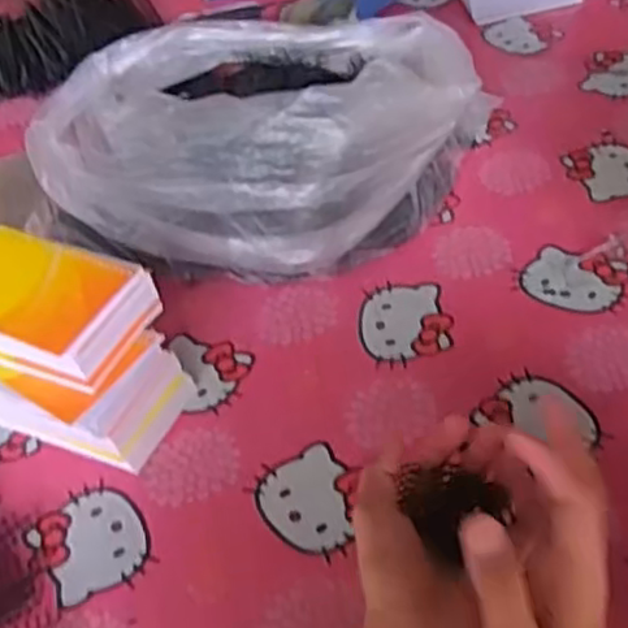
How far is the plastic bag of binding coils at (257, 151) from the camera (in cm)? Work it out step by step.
Edges: (24, 145), (487, 130)
True span ≈ 41.6 cm
Span in the image = √((487 - 24)² + (145 - 130)²) = 463 px
Focal length ≈ 830 px
Depth = focal length × true span / span in the image = 830 × 41.6 / 463 = 74.6 cm
